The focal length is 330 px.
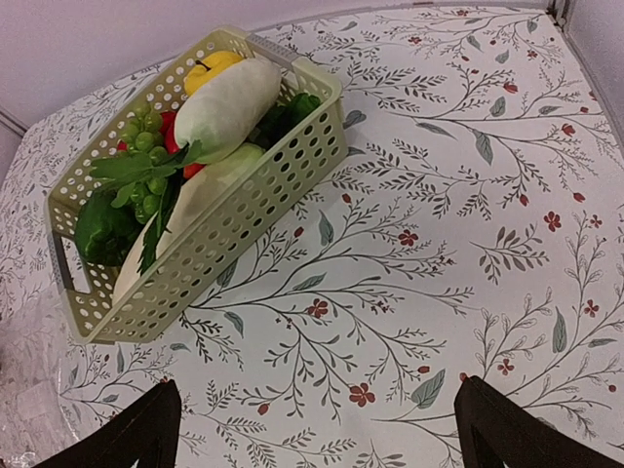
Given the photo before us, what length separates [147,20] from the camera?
416mm

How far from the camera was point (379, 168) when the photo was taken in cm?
28.8

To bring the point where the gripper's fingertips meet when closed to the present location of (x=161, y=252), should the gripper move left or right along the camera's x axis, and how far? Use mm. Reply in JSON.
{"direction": "left", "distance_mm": 115}

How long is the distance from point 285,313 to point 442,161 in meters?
0.19

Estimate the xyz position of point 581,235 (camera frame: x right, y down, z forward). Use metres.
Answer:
(0.224, 0.003, 0.215)

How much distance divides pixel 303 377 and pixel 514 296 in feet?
0.57

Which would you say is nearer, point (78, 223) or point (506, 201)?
point (506, 201)

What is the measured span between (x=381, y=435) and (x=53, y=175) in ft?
2.05

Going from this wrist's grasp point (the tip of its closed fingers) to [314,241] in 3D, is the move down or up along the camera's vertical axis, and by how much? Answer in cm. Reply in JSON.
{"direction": "up", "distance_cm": 4.5}

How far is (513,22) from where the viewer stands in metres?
0.31

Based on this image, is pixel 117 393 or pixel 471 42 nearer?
pixel 117 393

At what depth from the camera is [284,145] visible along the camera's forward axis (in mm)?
220

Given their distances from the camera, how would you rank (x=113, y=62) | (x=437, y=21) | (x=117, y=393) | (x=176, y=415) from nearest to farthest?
(x=176, y=415) < (x=117, y=393) < (x=437, y=21) < (x=113, y=62)

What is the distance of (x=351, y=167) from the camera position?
0.30 m

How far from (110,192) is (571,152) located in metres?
0.45

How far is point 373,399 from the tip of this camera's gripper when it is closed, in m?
0.15

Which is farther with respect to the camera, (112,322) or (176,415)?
(112,322)

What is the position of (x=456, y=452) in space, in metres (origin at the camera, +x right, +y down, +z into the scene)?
(0.104, 0.160, 0.189)

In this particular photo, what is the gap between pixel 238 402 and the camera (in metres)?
0.25

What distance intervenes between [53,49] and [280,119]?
1.820 ft

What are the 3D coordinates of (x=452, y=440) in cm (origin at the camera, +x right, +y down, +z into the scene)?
(10.0, 15.0, 19.3)

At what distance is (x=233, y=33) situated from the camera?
29.9 centimetres

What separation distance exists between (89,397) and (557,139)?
21.98 inches

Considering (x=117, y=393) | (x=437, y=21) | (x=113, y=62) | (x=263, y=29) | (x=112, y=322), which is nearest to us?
(x=112, y=322)

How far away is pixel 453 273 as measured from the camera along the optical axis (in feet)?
0.78

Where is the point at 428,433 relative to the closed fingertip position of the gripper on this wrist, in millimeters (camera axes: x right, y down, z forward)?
(82, 93, 107)

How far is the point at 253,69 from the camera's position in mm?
255
